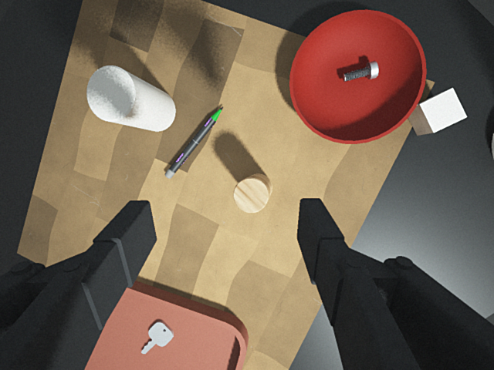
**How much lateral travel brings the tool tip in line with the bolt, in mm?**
To line the gripper up with the bolt, it needs to move 121 mm to the right.

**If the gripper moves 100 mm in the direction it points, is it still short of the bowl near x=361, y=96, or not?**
Yep

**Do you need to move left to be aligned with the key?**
Yep

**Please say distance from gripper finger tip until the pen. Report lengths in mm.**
The distance from the fingertips to the pen is 167 mm.

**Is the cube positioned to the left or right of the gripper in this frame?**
To bring the tool in line with the cube, nudge it right.

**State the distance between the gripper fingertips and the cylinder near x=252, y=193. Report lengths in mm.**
The distance from the fingertips to the cylinder near x=252, y=193 is 91 mm.

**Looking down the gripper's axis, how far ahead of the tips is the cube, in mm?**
Only counting the approach direction, the cube is forward of the fingertip plane by 112 mm.

